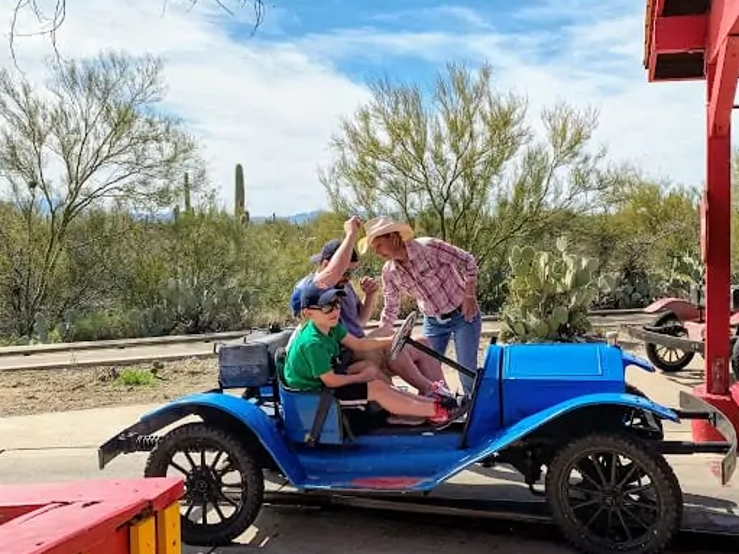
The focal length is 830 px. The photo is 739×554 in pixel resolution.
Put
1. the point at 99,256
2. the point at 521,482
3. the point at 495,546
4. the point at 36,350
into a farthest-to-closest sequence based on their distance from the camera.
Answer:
the point at 99,256 → the point at 36,350 → the point at 521,482 → the point at 495,546

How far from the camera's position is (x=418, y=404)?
4.55 m

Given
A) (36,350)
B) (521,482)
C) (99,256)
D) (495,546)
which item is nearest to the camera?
(495,546)

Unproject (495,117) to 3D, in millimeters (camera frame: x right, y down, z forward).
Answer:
(2343, -2960, 15340)

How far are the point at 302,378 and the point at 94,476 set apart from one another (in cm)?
219

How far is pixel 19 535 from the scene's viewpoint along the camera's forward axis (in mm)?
1514

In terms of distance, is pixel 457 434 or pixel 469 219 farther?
pixel 469 219

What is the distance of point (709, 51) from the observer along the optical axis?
5.45 m

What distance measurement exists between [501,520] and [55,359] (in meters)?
8.11

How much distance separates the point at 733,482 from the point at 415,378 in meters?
2.10

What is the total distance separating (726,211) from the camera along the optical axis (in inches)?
219

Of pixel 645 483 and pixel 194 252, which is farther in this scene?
pixel 194 252

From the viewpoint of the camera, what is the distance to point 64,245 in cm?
1542

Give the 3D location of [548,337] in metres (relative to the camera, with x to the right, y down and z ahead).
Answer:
(2.09, 0.71, 9.62)

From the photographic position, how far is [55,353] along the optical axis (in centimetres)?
1176

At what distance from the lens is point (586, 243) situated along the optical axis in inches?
646

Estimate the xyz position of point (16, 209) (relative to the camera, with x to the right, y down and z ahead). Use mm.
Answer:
(-6321, -1226, 15359)

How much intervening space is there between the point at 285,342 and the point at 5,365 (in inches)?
284

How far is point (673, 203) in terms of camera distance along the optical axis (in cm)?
1758

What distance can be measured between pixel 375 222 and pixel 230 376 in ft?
4.39

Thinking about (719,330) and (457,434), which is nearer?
(457,434)

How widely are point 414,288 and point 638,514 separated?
216cm

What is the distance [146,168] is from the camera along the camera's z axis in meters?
15.8
